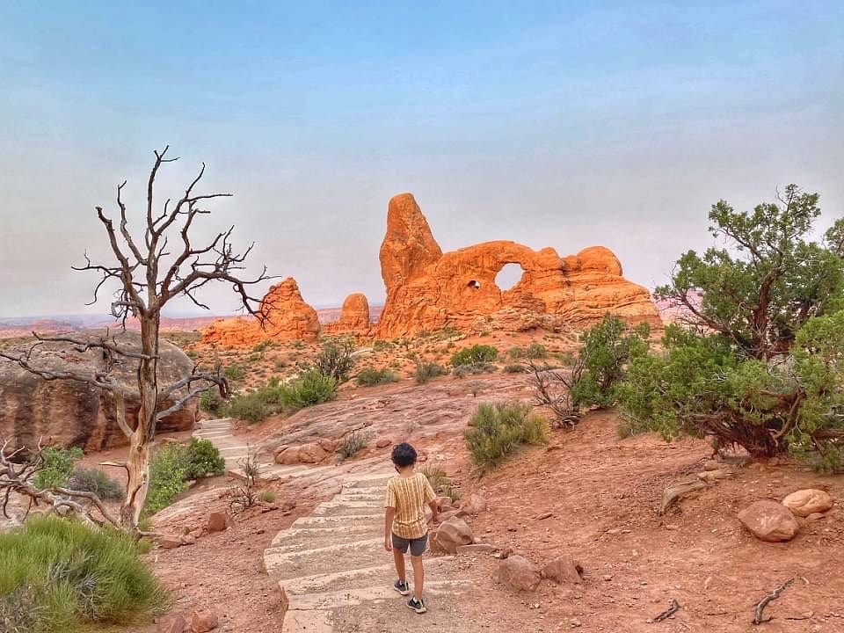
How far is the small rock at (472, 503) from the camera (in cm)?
630.9
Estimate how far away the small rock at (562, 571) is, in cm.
404.3
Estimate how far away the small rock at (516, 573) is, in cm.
404.7
